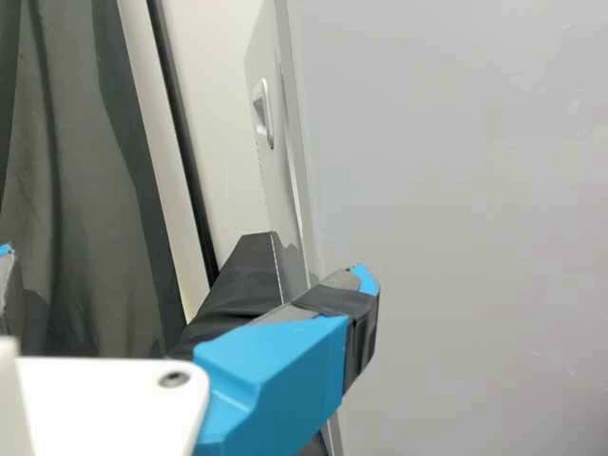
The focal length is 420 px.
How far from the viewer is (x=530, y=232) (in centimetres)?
23.6

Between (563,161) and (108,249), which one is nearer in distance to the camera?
(563,161)

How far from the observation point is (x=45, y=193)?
90.8 centimetres

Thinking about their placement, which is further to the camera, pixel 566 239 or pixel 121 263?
pixel 121 263

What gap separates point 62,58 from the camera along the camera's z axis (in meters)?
0.856

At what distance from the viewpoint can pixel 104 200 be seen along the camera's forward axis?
920 millimetres

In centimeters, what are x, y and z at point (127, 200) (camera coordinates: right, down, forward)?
(-37.5, -6.2, 92.0)

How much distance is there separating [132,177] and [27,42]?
0.319 m

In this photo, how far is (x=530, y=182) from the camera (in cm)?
22.8

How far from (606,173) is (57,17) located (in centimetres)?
95.8

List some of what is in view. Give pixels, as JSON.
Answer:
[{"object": "white plate", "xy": [96, 408]}]

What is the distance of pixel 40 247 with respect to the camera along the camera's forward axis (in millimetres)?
934

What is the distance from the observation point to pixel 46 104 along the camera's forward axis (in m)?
0.872

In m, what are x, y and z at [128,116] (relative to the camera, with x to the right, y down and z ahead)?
(-0.356, -0.233, 0.881)

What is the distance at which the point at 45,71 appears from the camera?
860 mm

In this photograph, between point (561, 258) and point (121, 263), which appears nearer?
point (561, 258)

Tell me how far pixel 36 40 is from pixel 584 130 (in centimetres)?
96.4

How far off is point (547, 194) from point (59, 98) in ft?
3.047
